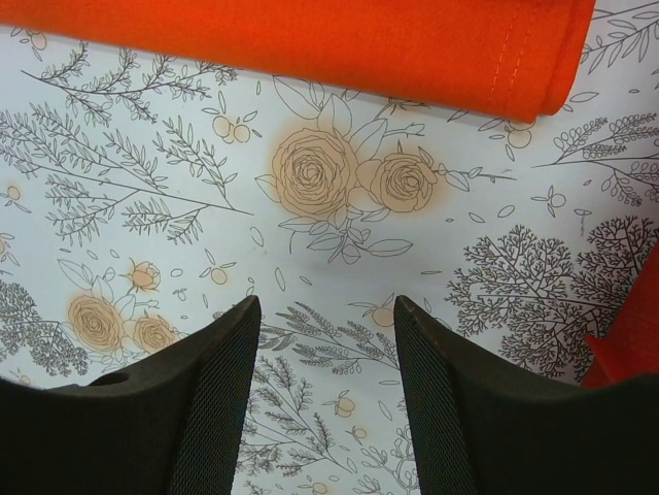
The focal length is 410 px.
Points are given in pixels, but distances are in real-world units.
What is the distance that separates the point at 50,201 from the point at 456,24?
22.5 cm

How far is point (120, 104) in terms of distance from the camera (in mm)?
196

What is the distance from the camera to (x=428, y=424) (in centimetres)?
9.5

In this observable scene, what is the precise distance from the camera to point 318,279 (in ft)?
0.66

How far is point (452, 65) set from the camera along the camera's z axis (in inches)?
5.69

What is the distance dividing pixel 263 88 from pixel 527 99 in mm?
107

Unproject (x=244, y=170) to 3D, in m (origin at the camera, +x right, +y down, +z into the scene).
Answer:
(-0.040, -0.039, 0.192)

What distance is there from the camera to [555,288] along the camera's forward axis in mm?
176

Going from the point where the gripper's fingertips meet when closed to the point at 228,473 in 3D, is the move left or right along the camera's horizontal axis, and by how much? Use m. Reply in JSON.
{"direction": "left", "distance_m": 0.025}

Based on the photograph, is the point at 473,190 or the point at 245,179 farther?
the point at 245,179

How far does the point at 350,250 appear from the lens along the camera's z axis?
19.3 centimetres

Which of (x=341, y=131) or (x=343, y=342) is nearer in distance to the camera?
(x=341, y=131)

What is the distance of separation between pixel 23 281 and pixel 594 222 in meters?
0.32

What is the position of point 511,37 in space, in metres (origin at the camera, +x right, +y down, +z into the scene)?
(0.062, -0.073, 0.137)

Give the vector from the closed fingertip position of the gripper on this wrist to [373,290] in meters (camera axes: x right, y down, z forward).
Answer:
(0.022, -0.001, 0.047)

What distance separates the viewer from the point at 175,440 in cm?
6.9

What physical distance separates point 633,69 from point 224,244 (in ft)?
0.61

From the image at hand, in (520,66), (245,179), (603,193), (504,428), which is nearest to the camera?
(504,428)

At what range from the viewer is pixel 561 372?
0.19m

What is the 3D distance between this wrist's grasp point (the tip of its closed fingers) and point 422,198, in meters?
0.07

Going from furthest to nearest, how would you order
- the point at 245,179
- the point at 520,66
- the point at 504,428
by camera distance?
the point at 245,179 > the point at 520,66 > the point at 504,428

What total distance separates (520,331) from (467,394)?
135 mm

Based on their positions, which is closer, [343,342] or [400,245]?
[400,245]

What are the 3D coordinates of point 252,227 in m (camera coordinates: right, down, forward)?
(-0.038, -0.012, 0.201)

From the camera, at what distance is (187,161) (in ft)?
0.65

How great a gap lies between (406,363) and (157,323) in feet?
0.56

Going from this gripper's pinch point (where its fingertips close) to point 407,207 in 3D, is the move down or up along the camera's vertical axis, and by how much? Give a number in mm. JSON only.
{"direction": "up", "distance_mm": 39}
